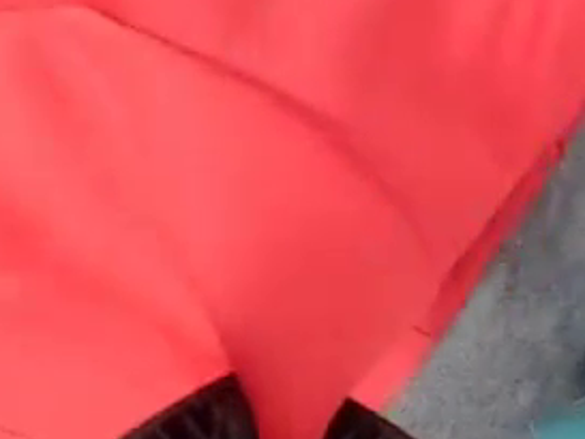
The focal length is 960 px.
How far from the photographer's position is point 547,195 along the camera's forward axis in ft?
0.75

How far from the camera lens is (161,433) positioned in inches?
4.59

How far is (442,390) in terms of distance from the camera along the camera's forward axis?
0.799ft

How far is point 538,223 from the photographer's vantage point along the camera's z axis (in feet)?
0.75

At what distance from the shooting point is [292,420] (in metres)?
0.13

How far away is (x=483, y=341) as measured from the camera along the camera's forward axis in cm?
23.9

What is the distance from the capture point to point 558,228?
229mm

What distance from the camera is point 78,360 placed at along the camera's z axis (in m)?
0.21
